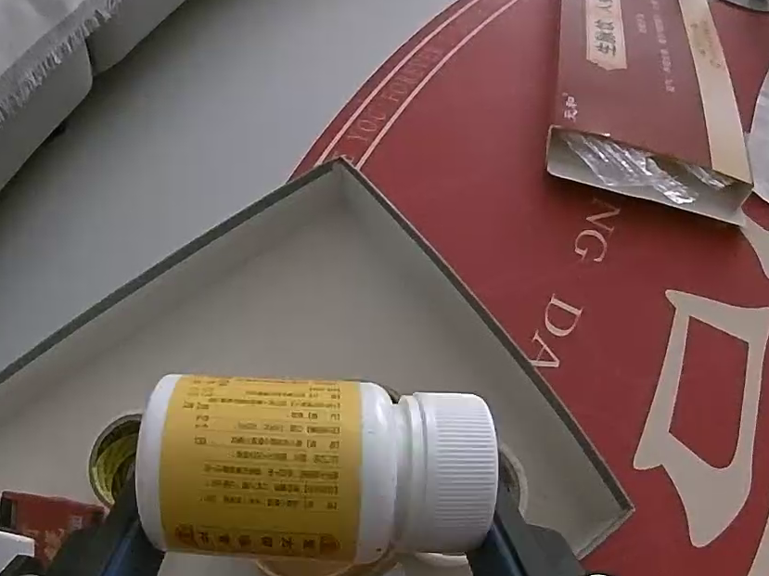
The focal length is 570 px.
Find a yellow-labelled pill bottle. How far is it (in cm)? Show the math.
Location: (244, 466)
Edges: (313, 559), (319, 380)
Size in the image = √((319 − 313)² + (559 − 380)²) = 179 px
Real size ≈ 3.1 cm
Distance from the camera = focal length × real size ÷ size in the image = 570 × 3.1 ÷ 179 = 9.9 cm
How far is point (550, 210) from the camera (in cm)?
28.4
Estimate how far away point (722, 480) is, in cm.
20.8
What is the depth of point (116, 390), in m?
0.28
